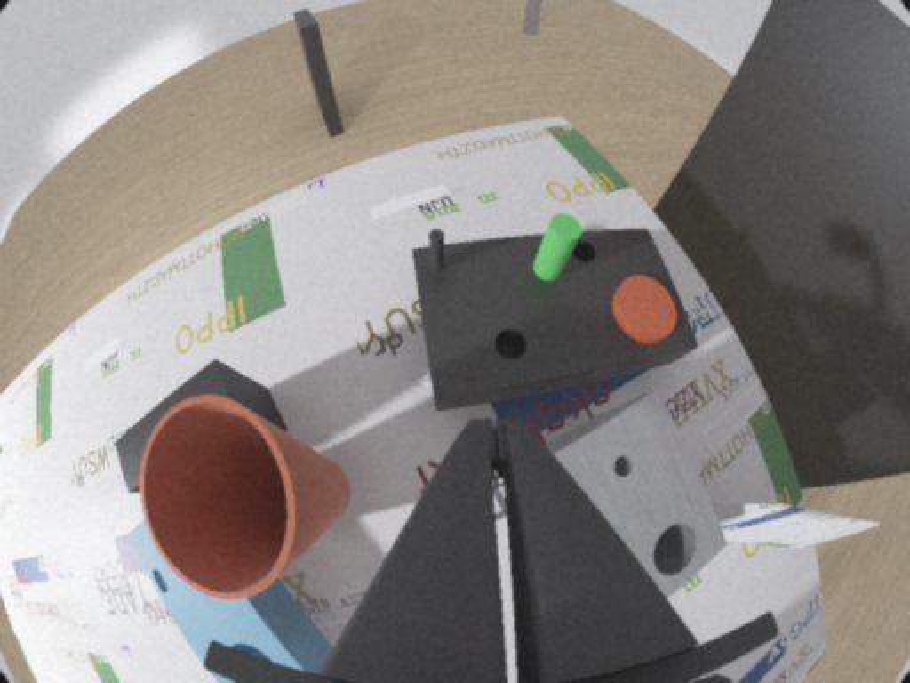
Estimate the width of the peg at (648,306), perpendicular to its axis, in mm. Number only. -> 38
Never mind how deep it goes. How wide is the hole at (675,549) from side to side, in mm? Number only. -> 22
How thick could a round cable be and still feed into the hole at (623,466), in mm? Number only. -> 8
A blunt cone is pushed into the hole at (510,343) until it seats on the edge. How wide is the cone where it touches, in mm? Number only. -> 16
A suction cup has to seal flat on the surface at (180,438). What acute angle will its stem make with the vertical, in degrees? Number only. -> 84
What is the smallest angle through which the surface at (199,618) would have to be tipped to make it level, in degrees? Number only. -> 0
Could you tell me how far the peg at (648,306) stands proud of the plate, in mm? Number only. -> 7
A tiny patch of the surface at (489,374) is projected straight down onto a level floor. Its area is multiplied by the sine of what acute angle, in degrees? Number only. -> 90
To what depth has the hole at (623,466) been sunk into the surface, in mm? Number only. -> 10
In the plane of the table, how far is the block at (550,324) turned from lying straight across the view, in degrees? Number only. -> 10
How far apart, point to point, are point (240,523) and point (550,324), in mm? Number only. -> 174
